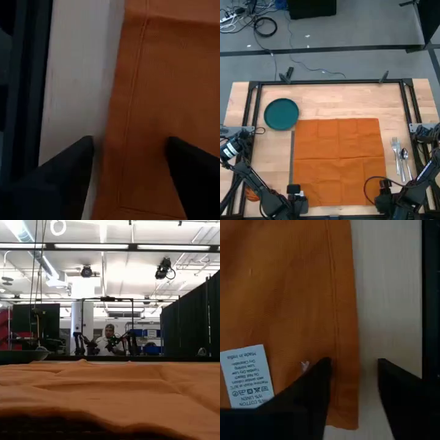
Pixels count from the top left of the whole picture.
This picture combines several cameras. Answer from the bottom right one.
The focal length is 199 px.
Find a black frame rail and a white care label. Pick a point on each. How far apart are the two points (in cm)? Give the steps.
Black frame rail: pixel (437, 299), depth: about 10.4 cm
White care label: pixel (246, 375), depth: about 10.3 cm
Gap in the image plane: about 10.8 cm
Depth gap = 10.4 - 10.3 = 0.1 cm
Straight-line distance = sqrt(gap in the image plane^2 + depth gap^2) = sqrt(10.8^2 + 0.1^2) = 10.8 cm
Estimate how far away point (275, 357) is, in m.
0.102
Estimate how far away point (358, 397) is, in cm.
10.3
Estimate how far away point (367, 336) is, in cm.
10.0
